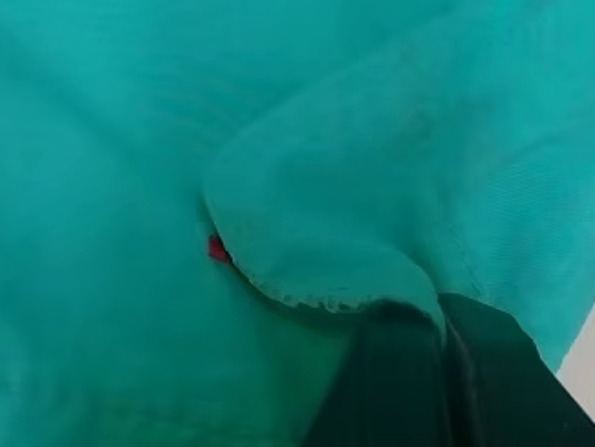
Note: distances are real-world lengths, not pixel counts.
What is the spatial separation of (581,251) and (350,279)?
3.9 cm

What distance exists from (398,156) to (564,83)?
27 mm

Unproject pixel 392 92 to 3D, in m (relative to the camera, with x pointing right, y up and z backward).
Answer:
(0.014, 0.018, -0.102)

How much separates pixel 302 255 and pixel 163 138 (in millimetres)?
27

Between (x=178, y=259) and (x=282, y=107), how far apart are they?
0.085ft

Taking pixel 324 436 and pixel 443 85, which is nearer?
pixel 324 436

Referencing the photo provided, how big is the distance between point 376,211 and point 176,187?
0.090ft

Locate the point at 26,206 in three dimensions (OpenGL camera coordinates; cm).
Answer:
(-3.4, 0.2, -9.6)

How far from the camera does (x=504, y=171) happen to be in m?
0.10

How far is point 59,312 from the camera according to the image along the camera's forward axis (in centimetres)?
9.4

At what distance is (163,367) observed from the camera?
9.3 cm

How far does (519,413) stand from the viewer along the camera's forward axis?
66 millimetres

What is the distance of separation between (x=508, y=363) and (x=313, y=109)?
4.7 cm

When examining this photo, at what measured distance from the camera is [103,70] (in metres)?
0.10

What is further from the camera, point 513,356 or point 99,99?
point 99,99

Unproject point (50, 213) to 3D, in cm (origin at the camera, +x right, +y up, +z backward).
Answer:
(-3.2, 0.1, -9.7)

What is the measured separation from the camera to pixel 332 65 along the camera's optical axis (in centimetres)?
10.7

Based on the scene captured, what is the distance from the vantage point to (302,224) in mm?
96

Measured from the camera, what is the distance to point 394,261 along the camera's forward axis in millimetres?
88

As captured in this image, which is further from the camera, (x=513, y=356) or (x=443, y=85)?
(x=443, y=85)

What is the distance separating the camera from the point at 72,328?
0.09m
